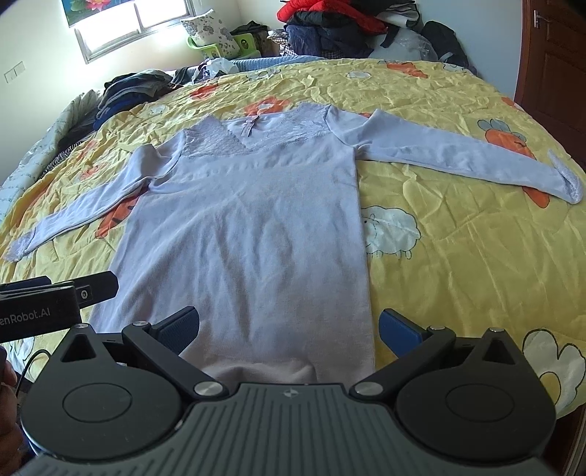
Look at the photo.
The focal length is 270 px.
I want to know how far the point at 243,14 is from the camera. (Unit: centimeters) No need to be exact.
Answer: That's 210 cm.
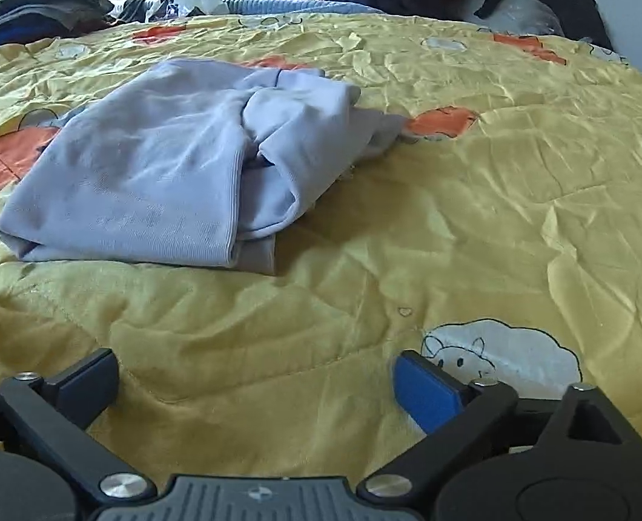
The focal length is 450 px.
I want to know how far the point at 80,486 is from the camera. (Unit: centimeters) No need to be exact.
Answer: That's 5 cm.
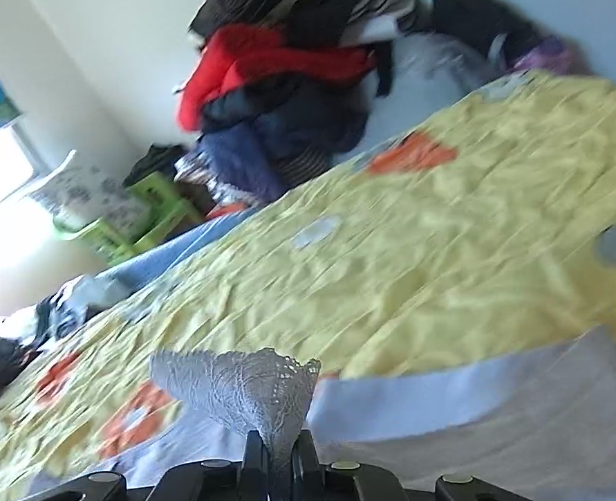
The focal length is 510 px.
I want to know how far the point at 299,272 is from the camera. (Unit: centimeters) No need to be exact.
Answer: That's 51 cm.
